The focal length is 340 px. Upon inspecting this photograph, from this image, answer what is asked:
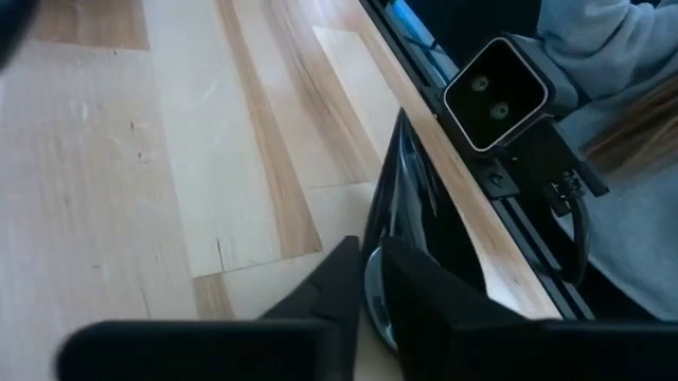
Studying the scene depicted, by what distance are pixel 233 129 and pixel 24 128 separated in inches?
2.44

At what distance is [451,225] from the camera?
0.125m

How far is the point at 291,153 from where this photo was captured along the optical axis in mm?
139

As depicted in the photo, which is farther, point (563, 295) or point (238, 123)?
point (563, 295)

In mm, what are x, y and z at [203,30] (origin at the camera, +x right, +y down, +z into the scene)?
(-64, -76, 158)

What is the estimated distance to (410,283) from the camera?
7.6cm

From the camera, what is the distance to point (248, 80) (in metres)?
0.152

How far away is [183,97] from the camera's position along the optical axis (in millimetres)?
132

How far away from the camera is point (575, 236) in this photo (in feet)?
0.525

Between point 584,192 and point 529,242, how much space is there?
3.4 cm

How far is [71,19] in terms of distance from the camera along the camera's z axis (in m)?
0.131

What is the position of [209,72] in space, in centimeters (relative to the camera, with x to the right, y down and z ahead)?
(-5.6, -5.2, 14.5)

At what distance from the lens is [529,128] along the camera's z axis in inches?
6.20

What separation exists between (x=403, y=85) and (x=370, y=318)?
14.1 cm

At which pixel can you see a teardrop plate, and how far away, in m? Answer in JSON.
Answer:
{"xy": [424, 212], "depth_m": 0.124}

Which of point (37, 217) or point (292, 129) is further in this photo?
point (292, 129)

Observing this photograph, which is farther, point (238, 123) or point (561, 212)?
point (561, 212)

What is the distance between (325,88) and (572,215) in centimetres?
13.1
